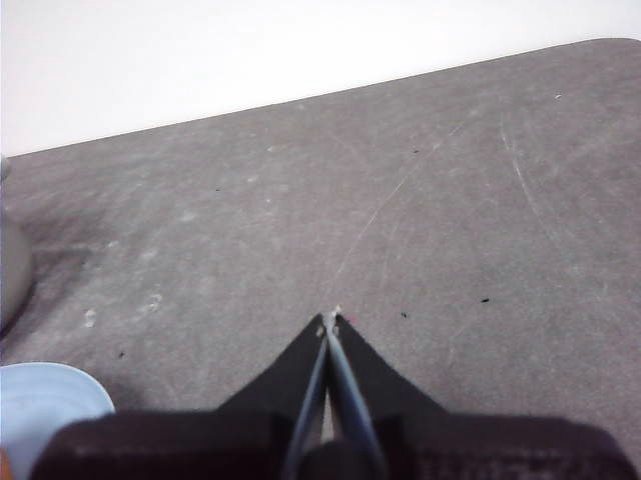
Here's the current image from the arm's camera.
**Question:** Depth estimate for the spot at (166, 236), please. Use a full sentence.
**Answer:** The spot at (166, 236) lies at roughly 43.2 cm from the camera.

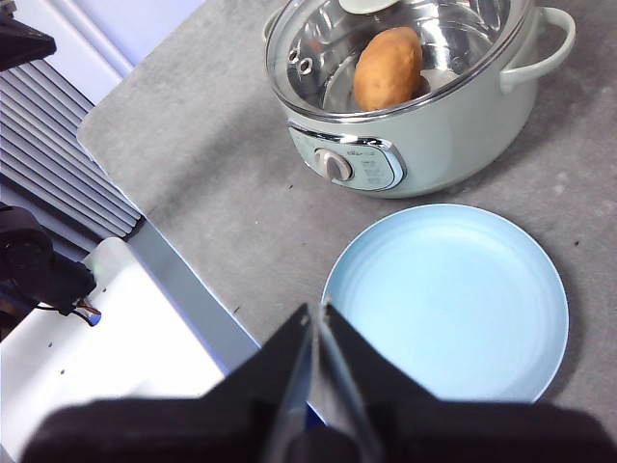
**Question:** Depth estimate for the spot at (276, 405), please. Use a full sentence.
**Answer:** The spot at (276, 405) lies at roughly 7.4 cm from the camera.

